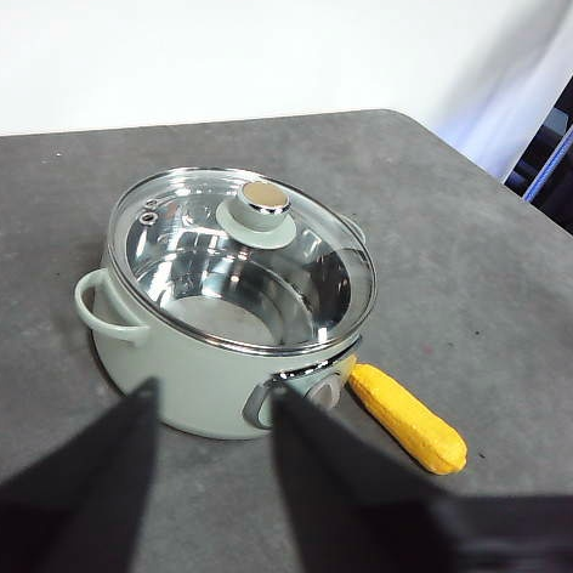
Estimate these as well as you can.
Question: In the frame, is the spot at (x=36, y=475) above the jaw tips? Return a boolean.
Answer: False.

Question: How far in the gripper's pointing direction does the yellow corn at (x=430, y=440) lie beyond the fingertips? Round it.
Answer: Approx. 30 centimetres.

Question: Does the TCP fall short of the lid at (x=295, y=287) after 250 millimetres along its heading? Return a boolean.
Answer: true

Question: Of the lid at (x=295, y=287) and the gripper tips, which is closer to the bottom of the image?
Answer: The gripper tips are closer to the bottom edge than the lid at (x=295, y=287).

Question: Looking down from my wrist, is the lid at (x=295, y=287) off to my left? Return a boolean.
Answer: false

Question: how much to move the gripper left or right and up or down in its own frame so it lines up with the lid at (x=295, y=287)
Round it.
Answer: It's 8 centimetres to the right and 13 centimetres down in the gripper's frame.

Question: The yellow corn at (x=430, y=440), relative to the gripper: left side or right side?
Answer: Should be right.

